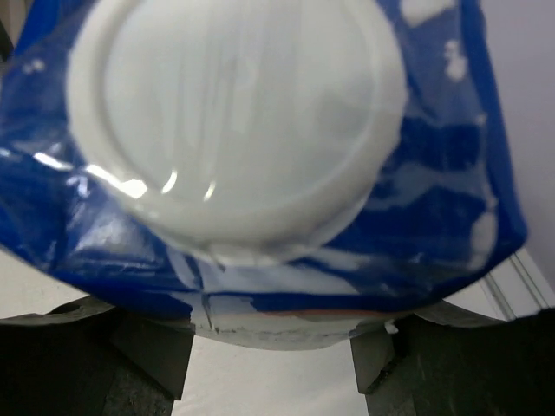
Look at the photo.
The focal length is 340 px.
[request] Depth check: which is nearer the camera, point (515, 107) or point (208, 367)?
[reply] point (208, 367)
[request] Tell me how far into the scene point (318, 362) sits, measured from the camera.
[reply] around 23.7 cm
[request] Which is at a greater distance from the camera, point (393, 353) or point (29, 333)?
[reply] point (393, 353)
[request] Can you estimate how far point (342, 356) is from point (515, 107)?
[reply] around 24.0 cm
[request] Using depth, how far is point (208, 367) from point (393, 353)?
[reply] around 19.4 cm
